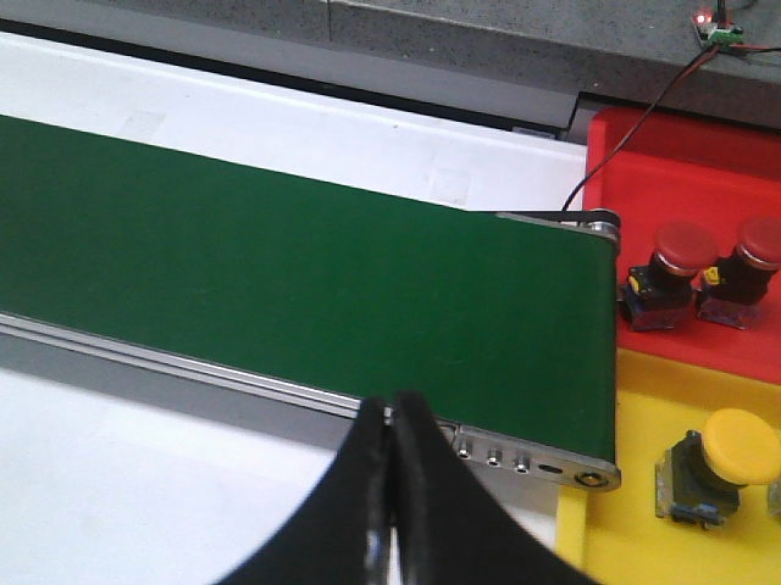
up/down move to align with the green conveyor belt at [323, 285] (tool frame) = down 5.4 cm
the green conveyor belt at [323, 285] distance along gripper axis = 22.3 cm
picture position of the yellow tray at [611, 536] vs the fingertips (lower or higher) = lower
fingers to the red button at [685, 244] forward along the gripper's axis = 25.1 cm
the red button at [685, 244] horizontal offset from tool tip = right 17.4 cm
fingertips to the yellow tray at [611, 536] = 26.8 cm
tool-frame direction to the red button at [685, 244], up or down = down
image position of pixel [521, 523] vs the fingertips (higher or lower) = lower
